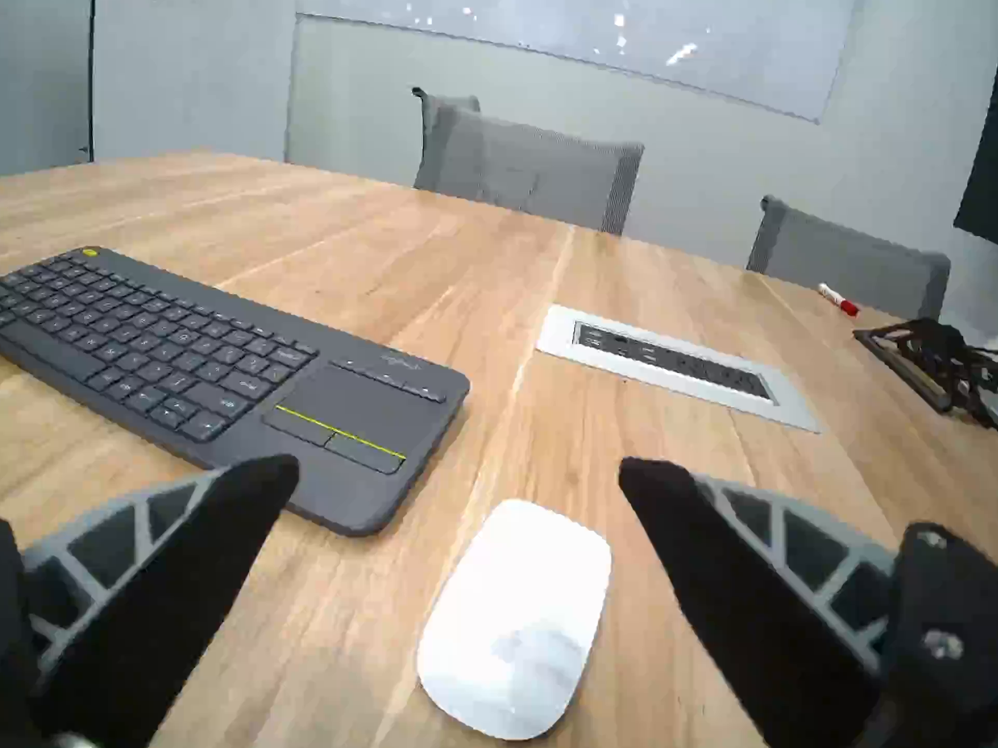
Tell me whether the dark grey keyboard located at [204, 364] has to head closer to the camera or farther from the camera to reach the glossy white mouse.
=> closer
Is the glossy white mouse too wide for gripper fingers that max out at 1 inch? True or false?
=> true
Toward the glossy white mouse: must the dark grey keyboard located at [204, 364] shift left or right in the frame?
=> right
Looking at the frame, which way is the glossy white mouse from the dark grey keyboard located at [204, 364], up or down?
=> down
